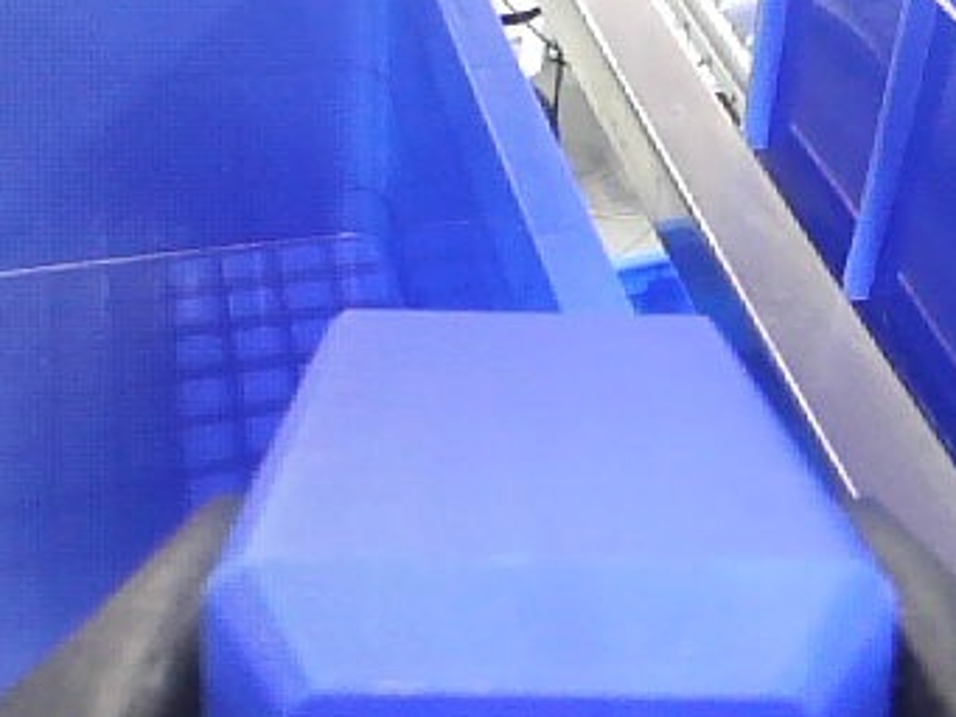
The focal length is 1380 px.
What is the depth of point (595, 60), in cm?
65.2
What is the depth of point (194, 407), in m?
0.48
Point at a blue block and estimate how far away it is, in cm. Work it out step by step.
Location: (553, 625)
Endpoints: (206, 645), (892, 645)
Span in the image = 892 - 206 = 686 px
True span: about 4.4 cm
Distance = focal length * true span / span in the image = 1380 * 4.4 / 686 = 8.9 cm
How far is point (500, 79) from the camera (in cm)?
36.5
